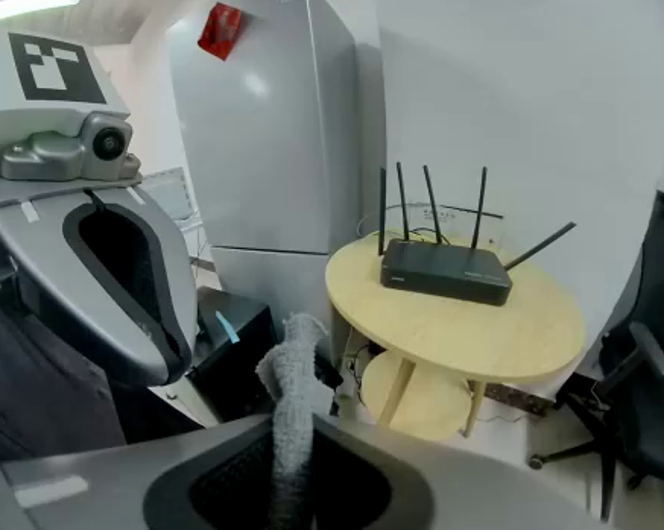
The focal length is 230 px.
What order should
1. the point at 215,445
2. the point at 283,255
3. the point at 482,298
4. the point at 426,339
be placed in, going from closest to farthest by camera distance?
the point at 215,445 → the point at 426,339 → the point at 482,298 → the point at 283,255

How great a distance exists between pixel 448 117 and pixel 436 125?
1.78 inches

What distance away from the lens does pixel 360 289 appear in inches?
17.65

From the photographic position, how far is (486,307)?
0.385 meters

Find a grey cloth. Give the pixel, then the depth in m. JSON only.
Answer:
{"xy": [294, 407], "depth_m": 0.082}

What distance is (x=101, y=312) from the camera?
0.055 metres

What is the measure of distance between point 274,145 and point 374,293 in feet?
1.587

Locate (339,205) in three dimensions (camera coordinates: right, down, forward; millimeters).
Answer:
(26, -191, 748)

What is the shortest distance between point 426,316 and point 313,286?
1.461 ft

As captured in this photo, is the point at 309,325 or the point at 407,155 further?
the point at 407,155

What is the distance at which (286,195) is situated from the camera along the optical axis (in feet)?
2.163

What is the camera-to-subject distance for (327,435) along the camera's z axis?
7.3cm

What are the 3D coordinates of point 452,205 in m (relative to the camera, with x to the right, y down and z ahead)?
(0.402, -0.204, 0.754)

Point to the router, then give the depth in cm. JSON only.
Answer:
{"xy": [445, 271], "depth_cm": 41.8}

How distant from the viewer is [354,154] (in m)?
0.874

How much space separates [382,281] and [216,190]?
643mm

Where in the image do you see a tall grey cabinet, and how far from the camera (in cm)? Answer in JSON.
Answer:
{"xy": [274, 119], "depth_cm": 56.8}

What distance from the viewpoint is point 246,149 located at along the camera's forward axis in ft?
2.075

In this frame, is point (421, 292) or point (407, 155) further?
point (407, 155)

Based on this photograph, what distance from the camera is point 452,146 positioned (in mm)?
692
